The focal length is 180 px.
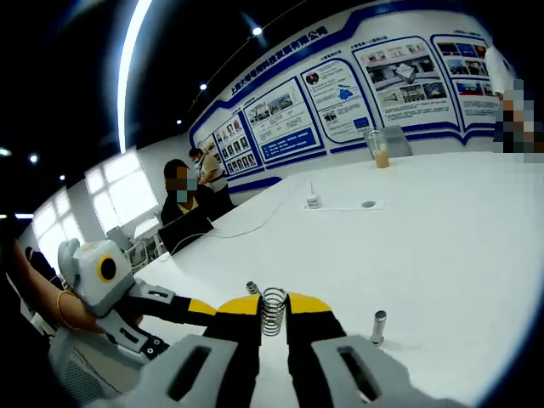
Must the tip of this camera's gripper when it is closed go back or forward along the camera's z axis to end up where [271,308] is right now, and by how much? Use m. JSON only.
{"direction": "back", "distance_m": 0.022}

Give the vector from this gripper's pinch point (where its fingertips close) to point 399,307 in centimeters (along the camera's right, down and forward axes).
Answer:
(14.9, 5.8, 3.2)

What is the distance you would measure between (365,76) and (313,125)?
98.6cm

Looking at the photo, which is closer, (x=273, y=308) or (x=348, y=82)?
(x=273, y=308)

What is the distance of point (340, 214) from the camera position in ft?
1.478

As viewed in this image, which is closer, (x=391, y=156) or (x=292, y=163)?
(x=391, y=156)

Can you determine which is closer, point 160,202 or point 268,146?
point 268,146

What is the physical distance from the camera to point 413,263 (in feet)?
0.667

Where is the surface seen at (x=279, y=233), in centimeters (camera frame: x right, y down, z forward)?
(1.1, 6.3, 48.5)

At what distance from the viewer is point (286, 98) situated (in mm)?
2156

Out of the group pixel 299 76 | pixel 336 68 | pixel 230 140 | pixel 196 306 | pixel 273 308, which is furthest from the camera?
pixel 230 140

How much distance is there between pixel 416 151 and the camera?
1.471 metres

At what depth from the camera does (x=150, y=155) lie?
372.7 cm

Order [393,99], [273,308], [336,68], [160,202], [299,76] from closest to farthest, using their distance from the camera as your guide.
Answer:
[273,308] < [393,99] < [336,68] < [299,76] < [160,202]

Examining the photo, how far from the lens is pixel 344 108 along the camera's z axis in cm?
176.3

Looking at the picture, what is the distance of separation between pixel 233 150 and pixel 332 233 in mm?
3438

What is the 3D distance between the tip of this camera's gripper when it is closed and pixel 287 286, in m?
0.171

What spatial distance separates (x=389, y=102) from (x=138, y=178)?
5202 mm

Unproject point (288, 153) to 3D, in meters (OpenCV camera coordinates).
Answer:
(0.209, -0.873, 2.653)

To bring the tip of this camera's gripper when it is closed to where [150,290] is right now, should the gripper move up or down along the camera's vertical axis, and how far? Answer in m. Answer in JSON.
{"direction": "down", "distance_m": 0.032}

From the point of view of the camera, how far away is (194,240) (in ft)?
2.265

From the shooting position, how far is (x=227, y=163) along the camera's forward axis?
3.757 meters

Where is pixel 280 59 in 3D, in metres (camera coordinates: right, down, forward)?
(0.082, -2.101, 1.826)

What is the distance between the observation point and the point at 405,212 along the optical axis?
1.082 feet

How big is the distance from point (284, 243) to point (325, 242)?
10.5 centimetres

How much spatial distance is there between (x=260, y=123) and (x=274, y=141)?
0.387 meters

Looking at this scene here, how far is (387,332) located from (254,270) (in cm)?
28.0
